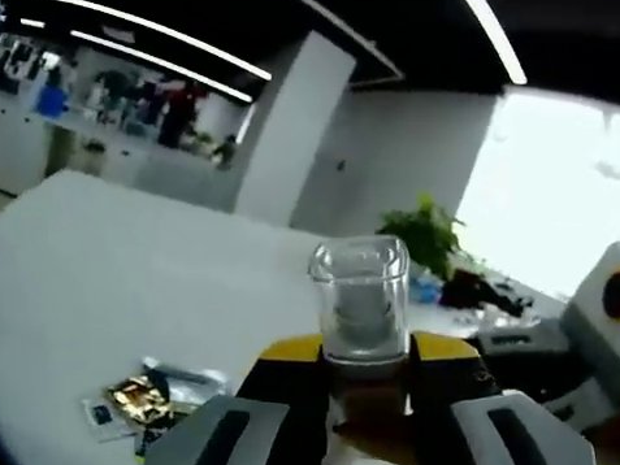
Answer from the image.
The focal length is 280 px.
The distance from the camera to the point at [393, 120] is 281.5 centimeters.
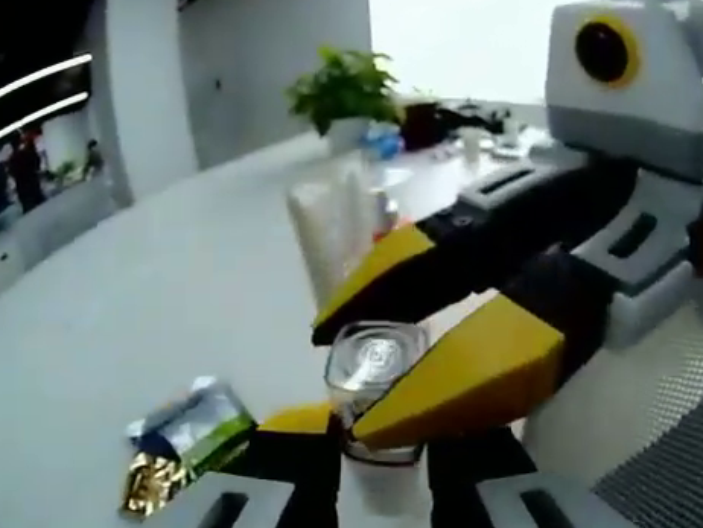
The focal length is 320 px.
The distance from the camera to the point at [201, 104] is 276.9 centimeters.
